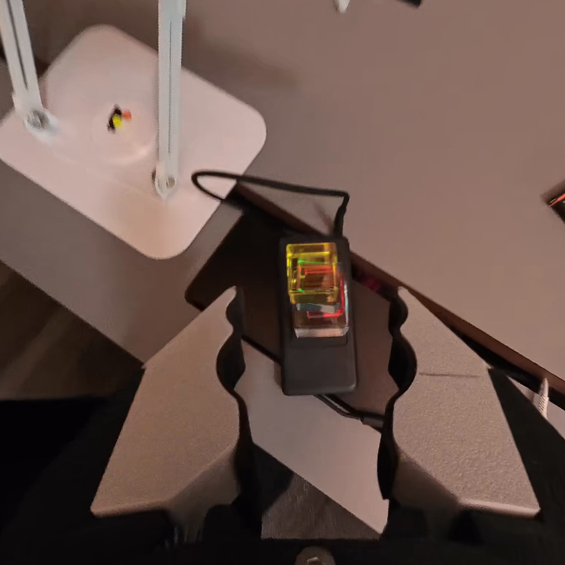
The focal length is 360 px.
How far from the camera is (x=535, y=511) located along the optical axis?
5.2 cm

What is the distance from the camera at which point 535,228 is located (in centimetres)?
29.8

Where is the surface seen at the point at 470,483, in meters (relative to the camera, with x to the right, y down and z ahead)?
(0.034, 0.037, 0.058)

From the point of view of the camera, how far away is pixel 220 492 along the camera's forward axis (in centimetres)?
6.7

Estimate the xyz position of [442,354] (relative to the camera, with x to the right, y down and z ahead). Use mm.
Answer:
(44, 20, 91)

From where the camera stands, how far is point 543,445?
0.063 meters

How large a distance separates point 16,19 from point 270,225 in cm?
24.8

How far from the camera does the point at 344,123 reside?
35.1 centimetres

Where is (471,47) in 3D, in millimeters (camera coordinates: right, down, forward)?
(186, -224, 358)

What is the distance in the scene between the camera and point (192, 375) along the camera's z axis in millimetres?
91

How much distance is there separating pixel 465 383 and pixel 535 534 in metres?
0.035

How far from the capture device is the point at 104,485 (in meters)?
0.065

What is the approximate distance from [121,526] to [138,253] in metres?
0.305

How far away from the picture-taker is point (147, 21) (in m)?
0.413

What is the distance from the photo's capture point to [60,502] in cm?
6.3

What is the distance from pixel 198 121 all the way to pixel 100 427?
1.120 feet

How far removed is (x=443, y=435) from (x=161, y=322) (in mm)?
284
